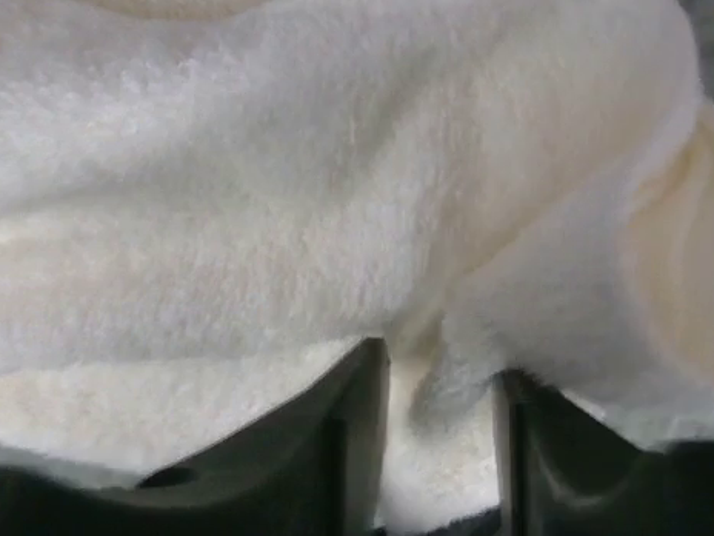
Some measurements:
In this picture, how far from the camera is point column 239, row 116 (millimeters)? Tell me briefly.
It's roughly 111 mm from the lens.
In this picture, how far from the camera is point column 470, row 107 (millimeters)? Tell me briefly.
It's roughly 108 mm from the lens.
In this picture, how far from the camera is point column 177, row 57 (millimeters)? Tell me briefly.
It's roughly 106 mm from the lens.
